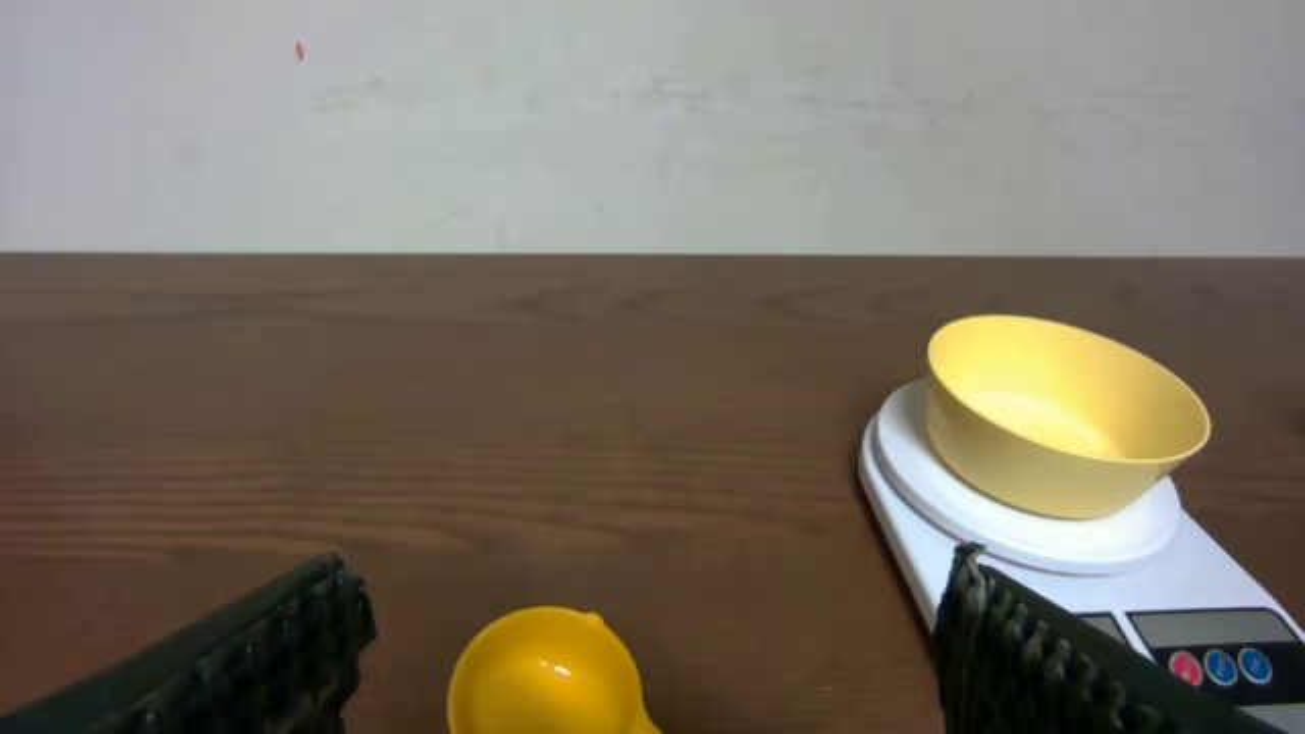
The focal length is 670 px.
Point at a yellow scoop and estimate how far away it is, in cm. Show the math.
Location: (545, 673)
Endpoints: (455, 670), (635, 670)
Apparent size = 635 - 455 = 180 px
Actual size: about 6.1 cm
Distance = focal length * actual size / apparent size = 670 * 6.1 / 180 = 22.7 cm
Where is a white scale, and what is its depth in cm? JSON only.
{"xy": [1134, 569], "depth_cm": 28.5}
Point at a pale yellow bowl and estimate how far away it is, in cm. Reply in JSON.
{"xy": [1067, 421], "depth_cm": 34.0}
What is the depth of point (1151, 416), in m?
0.31
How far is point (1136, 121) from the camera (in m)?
0.59
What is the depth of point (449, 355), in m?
0.45
